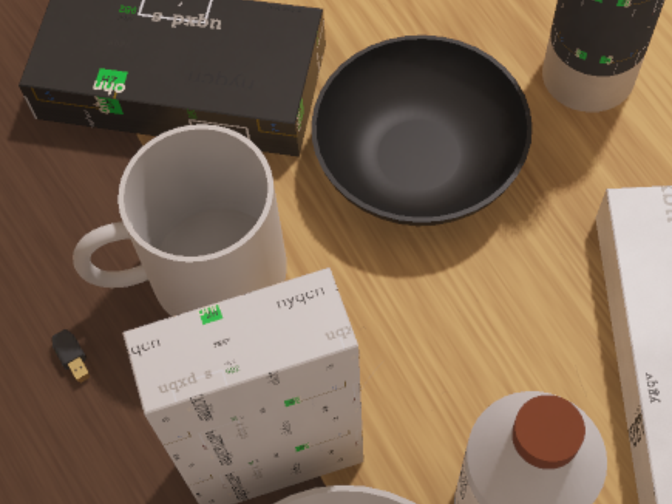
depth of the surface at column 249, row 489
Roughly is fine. 24 in
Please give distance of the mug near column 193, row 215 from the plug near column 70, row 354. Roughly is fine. 5 in
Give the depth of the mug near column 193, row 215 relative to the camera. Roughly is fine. 28 in
